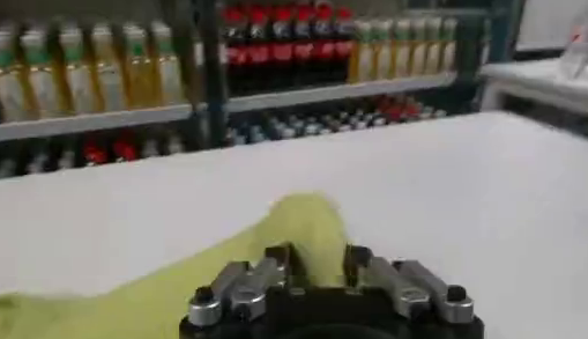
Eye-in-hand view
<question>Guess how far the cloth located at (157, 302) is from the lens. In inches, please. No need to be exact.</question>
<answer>12 in.</answer>
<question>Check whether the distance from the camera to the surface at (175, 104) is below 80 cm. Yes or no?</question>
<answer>No.</answer>
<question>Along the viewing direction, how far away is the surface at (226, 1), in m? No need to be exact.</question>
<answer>1.27 m.</answer>
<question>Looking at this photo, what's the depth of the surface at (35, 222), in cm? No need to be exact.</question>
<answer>41 cm.</answer>
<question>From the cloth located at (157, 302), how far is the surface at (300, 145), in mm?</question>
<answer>372 mm.</answer>
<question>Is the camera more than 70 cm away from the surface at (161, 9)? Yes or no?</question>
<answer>Yes.</answer>
